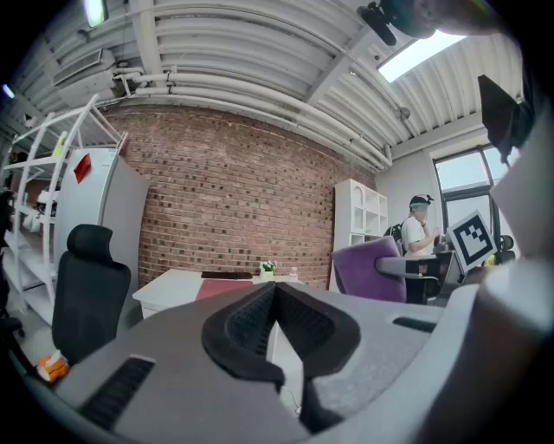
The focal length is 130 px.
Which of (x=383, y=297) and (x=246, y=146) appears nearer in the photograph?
(x=383, y=297)

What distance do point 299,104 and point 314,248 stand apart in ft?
5.442

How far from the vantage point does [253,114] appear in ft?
4.335

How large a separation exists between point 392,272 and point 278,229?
1236 mm

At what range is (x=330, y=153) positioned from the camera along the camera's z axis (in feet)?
5.938

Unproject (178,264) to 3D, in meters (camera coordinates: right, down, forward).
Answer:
(-0.875, 0.407, 0.999)

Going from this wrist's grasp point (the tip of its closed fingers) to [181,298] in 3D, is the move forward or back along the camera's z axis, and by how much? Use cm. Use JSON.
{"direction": "forward", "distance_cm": 45.9}

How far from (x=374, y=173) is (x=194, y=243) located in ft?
10.875

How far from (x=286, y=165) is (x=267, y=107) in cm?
70.3

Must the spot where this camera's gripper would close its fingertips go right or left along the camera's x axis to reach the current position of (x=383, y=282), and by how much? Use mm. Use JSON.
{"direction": "right", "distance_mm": 179}

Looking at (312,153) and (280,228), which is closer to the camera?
(280,228)

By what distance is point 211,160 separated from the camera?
1174 millimetres

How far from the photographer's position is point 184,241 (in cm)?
104.0

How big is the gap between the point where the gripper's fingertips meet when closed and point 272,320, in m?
0.037

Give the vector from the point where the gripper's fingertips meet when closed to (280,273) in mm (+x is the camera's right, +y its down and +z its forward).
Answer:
(46, 525, 1246)

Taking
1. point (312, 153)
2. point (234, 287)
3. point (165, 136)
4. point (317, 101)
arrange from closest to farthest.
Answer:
1. point (234, 287)
2. point (165, 136)
3. point (317, 101)
4. point (312, 153)

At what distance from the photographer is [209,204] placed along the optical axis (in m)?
1.150

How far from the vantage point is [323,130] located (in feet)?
4.660

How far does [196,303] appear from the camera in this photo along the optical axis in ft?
0.218

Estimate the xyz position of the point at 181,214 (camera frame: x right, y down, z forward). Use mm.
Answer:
(-853, -51, 1044)

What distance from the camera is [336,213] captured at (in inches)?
64.05

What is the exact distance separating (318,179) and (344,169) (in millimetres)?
645

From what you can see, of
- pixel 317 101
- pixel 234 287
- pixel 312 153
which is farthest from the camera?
pixel 312 153

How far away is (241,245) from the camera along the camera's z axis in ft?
4.045

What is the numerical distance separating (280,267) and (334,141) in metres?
1.866

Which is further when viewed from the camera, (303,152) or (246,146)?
(303,152)

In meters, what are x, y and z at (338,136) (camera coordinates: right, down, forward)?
(0.866, -1.136, 1.494)
